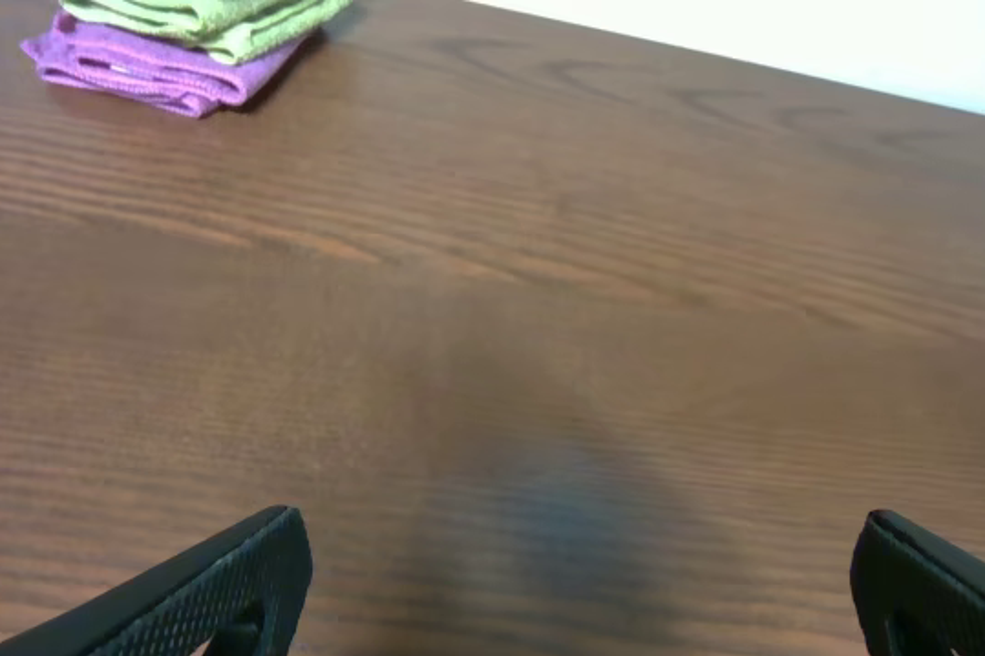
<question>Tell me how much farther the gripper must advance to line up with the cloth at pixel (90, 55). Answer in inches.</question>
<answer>11.3 inches.</answer>
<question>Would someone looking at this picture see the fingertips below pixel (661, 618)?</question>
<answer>No.</answer>
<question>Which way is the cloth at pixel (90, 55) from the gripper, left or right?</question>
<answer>From what I can see, left.</answer>
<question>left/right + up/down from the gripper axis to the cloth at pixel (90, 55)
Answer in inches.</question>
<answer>The gripper should go 10.6 inches left and 2.6 inches up.</answer>
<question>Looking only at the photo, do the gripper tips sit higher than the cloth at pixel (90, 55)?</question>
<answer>No.</answer>
